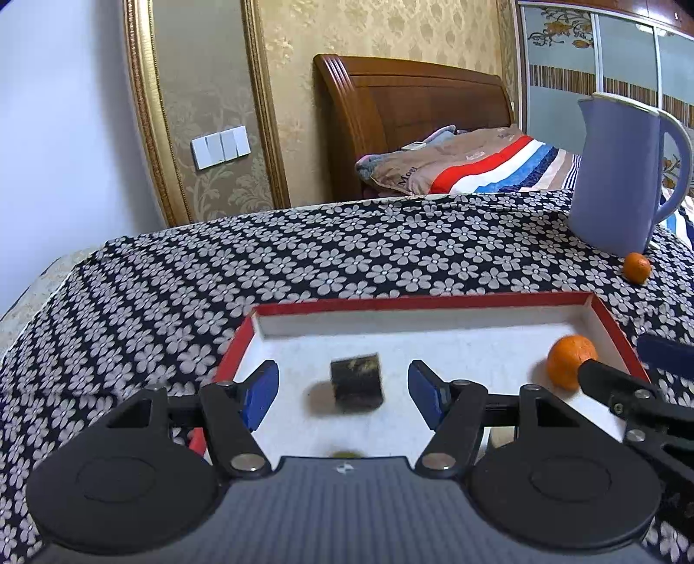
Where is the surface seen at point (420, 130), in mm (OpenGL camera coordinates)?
(347, 712, -1311)

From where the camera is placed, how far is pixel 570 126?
234.8 centimetres

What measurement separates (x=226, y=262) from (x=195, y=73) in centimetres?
66.7

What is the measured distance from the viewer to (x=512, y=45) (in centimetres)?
191.4

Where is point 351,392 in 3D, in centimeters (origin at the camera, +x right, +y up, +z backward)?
(0.5, -6.8, -20.7)

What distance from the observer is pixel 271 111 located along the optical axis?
886mm

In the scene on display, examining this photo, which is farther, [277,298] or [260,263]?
[260,263]

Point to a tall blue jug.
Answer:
[620, 174]

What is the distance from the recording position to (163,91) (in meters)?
0.65

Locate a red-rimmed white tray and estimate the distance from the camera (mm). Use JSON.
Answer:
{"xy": [434, 302], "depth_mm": 260}

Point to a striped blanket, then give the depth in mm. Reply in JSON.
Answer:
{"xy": [469, 167], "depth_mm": 1013}

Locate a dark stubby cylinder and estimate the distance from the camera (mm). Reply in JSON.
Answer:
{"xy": [357, 382], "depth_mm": 207}

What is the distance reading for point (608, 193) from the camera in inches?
13.24

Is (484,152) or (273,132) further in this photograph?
(484,152)

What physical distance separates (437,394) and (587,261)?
39.4cm

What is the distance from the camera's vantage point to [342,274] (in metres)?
0.37

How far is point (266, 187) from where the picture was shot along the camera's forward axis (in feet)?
3.27

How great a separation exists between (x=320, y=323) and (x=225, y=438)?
20.6 centimetres

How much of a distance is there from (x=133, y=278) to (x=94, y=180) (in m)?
0.52

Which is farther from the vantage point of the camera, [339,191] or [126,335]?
[339,191]

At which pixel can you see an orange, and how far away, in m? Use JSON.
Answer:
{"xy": [568, 360], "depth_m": 0.193}

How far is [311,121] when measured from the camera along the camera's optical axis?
105.9cm

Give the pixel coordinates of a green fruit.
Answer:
(345,454)
